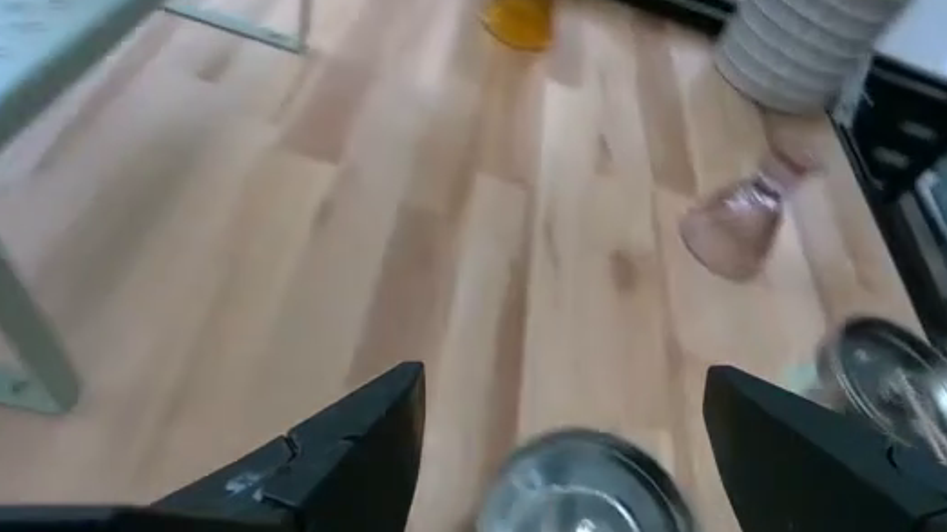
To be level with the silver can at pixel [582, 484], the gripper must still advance 7.7 centimeters.
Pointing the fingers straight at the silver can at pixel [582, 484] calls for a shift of 1.3 centimeters to the right and 7.7 centimeters down.
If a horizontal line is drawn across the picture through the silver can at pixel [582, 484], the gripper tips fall above it.
